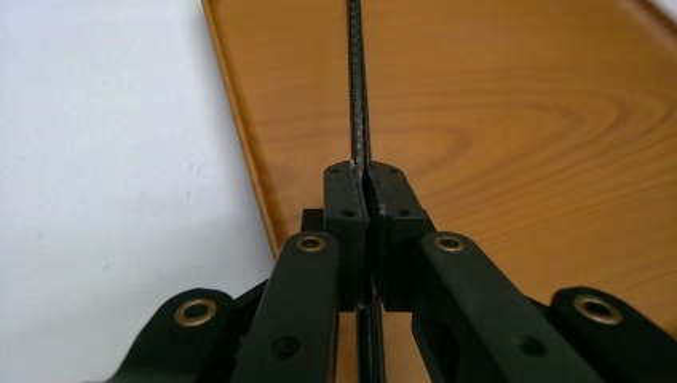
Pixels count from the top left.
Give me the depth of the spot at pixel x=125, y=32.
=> ~0.18 metres
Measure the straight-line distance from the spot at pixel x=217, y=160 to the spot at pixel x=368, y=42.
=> ~0.11 metres
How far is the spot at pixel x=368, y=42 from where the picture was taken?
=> ~0.20 metres
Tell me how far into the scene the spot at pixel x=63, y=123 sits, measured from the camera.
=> ~0.14 metres
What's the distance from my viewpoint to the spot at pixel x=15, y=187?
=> ~0.12 metres
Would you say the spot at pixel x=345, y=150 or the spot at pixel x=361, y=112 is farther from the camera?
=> the spot at pixel x=345, y=150
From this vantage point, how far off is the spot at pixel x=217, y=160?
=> ~0.16 metres
